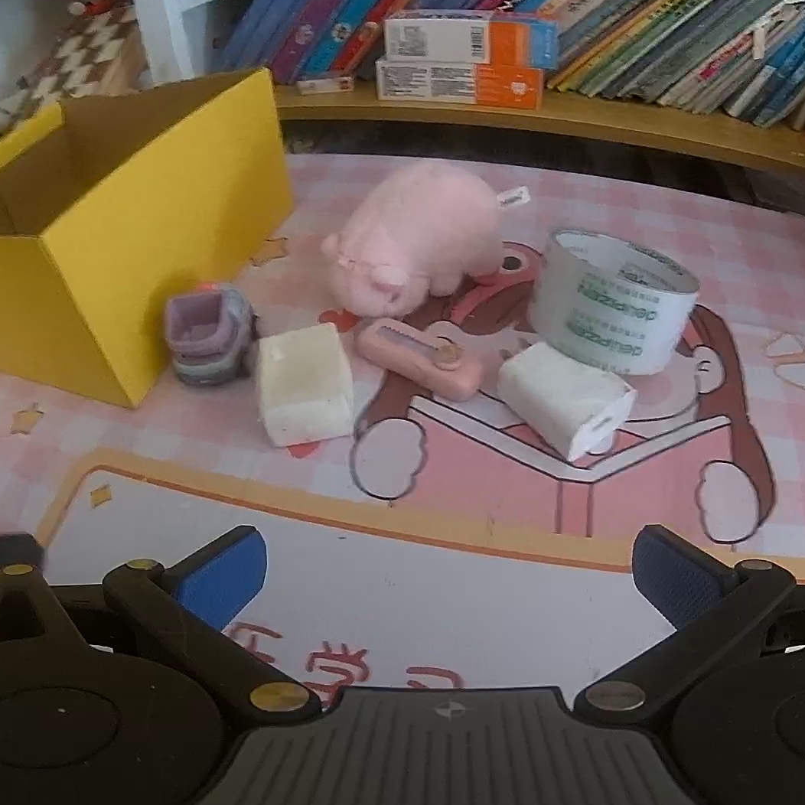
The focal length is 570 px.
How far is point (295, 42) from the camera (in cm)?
47.9
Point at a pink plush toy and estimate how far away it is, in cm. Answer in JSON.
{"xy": [425, 229], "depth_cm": 28.7}
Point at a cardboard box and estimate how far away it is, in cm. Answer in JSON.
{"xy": [513, 87], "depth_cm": 43.0}
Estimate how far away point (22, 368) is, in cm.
29.3
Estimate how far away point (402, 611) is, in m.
0.213
